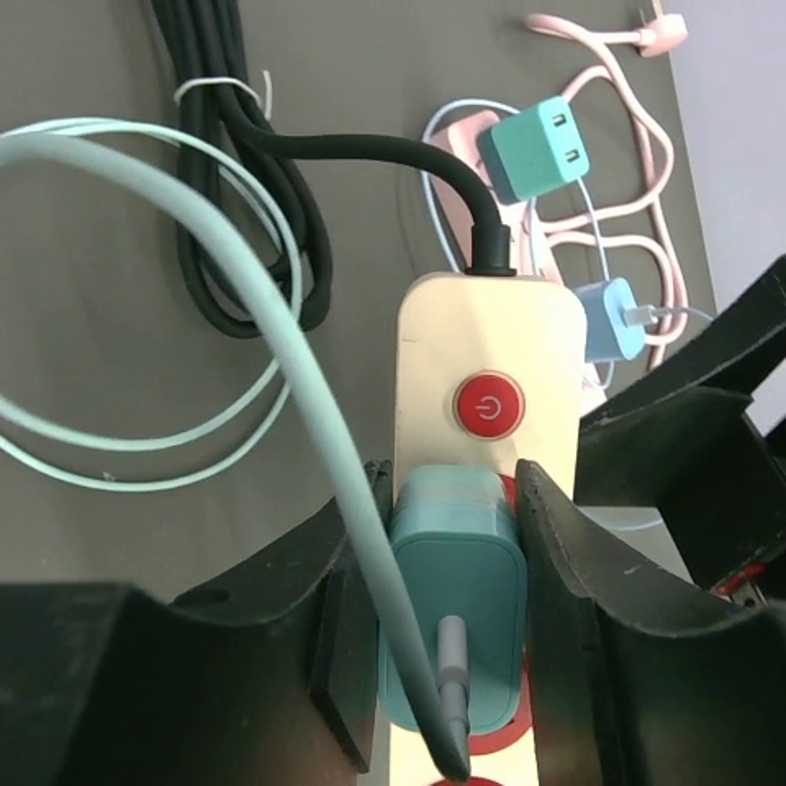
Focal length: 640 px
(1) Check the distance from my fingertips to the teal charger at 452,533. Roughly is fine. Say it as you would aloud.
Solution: Three centimetres
